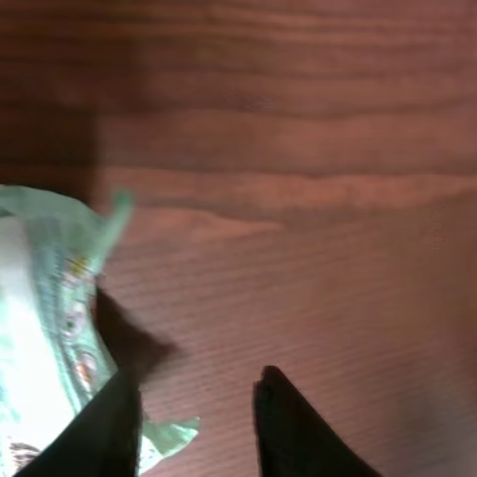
Should the end effector go left or right so it's aligned with the green packet at (x=3, y=245)? Tell me briefly.

Left, as far as I can tell.

What's the approach distance from the fingertips to the green packet at (x=3, y=245)? Tell me briefly.

3.6 centimetres in the pointing direction.

How much do I need to move up or down, in my own frame, to center the gripper on the green packet at (x=3, y=245)? Tell me briefly.

1.8 centimetres up.

